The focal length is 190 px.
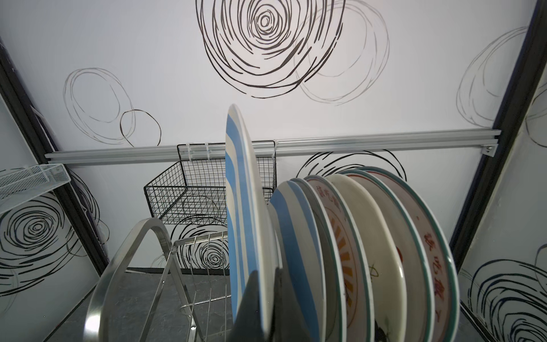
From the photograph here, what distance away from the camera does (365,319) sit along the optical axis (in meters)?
0.133

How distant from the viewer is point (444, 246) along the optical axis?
15.0 cm

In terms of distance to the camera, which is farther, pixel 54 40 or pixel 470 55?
pixel 54 40

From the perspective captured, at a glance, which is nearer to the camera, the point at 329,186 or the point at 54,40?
the point at 329,186

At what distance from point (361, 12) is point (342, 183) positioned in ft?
1.278

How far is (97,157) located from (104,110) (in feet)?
0.446

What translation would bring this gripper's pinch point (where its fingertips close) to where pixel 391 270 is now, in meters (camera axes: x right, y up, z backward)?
(0.095, -0.020, -0.049)

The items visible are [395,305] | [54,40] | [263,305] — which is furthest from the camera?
[54,40]

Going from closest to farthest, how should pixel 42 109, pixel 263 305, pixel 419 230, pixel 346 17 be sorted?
1. pixel 263 305
2. pixel 419 230
3. pixel 346 17
4. pixel 42 109

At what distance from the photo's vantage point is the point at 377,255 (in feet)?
0.504

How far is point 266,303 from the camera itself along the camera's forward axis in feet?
0.223

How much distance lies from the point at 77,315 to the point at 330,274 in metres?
0.820

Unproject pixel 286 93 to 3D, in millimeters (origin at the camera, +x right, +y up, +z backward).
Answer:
(47, 176, -466)

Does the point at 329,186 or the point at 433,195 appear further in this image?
the point at 433,195

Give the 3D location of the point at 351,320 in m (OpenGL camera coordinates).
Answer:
(0.064, -0.106, -0.143)

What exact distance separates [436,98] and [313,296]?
1.721 feet

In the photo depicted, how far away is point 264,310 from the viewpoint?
2.58 inches

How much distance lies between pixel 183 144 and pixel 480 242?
0.831 meters

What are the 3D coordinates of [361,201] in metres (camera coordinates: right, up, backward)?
(0.088, -0.028, -0.178)

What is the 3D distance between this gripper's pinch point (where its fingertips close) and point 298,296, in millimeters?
85

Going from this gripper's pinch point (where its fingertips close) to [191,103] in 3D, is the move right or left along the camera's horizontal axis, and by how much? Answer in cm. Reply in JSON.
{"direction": "left", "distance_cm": 19.8}

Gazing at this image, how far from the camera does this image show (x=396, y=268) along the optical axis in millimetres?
141

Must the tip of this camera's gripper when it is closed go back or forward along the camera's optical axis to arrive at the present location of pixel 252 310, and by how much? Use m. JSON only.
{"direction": "back", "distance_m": 0.029}

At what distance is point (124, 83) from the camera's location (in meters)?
0.496

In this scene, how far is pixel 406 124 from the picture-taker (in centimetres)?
46.6

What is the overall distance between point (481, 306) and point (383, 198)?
0.660 metres

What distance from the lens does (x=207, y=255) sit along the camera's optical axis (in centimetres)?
69.6
